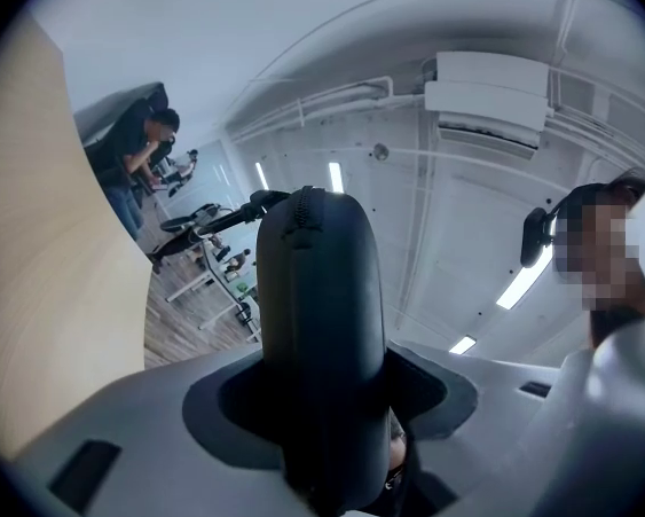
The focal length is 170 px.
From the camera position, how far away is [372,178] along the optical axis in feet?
9.366

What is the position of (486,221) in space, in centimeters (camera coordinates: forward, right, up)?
(170.9, 212.9, 47.8)

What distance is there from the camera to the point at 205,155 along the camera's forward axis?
3733mm

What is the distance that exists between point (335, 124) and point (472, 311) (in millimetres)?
4275

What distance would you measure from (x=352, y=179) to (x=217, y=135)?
380.6 cm

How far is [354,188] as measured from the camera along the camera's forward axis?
10.960ft

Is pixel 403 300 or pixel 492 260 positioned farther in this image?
pixel 403 300

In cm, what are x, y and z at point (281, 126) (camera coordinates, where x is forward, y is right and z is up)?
(254.2, -73.3, 227.1)

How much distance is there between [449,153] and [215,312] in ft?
15.880

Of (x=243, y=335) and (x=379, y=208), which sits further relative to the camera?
(x=243, y=335)

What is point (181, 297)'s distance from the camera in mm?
2259

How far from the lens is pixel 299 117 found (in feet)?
6.757

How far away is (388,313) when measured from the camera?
15.164ft

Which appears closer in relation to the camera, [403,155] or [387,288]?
[403,155]

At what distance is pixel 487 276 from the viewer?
1.997 metres

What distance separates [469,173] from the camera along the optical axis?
63.14 inches

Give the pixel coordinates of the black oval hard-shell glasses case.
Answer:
(317, 299)

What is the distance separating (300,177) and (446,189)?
145.74 inches
